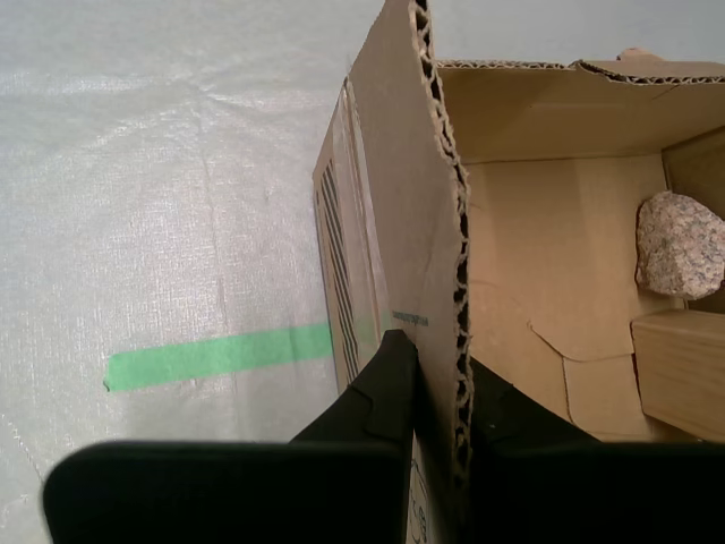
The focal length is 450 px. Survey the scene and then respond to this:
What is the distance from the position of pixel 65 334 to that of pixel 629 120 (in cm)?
28.8

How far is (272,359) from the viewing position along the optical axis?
0.23 metres

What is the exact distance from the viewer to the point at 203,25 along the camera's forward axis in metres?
0.23

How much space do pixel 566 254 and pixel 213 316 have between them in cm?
20.3

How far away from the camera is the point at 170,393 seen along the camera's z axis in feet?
0.72

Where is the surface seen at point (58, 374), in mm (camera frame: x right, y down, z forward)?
(-146, 45, 210)

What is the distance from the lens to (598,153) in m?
0.27

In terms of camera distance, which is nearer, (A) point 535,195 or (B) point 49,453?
(B) point 49,453

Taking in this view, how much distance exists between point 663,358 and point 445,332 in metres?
0.23

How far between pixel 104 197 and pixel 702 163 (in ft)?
1.07

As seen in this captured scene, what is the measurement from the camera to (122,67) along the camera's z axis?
8.80 inches

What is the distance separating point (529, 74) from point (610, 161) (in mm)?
150

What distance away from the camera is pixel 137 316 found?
0.719 ft

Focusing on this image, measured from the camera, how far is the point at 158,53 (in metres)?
0.23

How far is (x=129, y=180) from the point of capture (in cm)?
22.1

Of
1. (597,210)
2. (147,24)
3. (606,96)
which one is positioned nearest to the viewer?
(606,96)

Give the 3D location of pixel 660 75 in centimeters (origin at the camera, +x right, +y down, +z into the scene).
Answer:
(11.5, -8.0, 17.7)

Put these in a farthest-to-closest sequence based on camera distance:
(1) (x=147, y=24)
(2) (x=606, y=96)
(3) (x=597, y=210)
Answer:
(3) (x=597, y=210)
(1) (x=147, y=24)
(2) (x=606, y=96)

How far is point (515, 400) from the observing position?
0.07 m

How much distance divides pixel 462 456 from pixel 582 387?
228mm

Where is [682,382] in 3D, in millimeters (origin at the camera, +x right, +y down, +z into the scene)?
(167, 56, 240)

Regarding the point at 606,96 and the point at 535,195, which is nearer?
the point at 606,96

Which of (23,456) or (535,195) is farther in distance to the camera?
(535,195)
